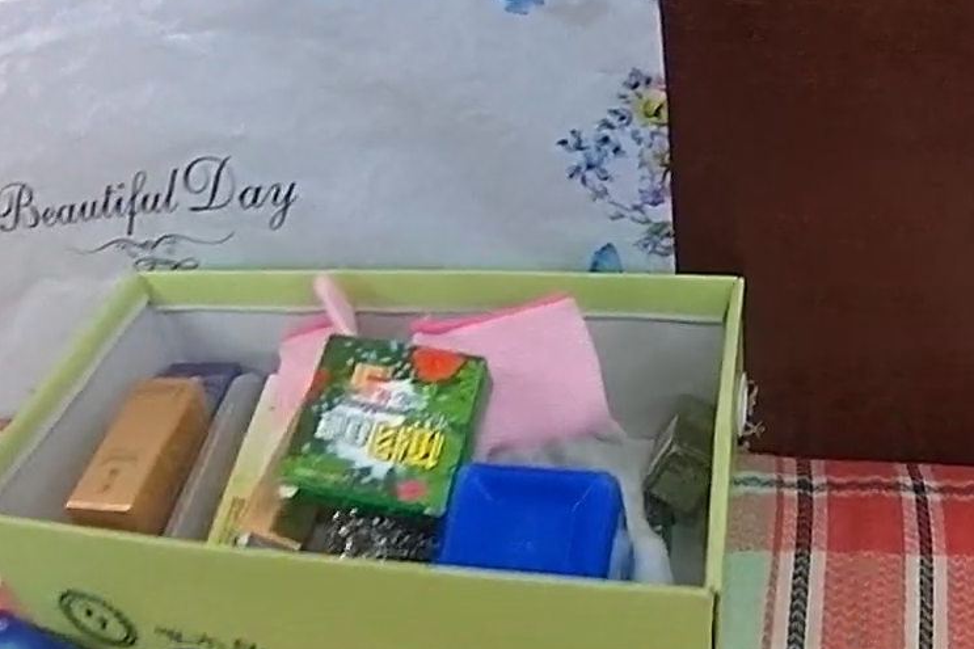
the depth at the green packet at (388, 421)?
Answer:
33.2 cm
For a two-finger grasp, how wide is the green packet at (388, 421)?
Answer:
6.2 cm
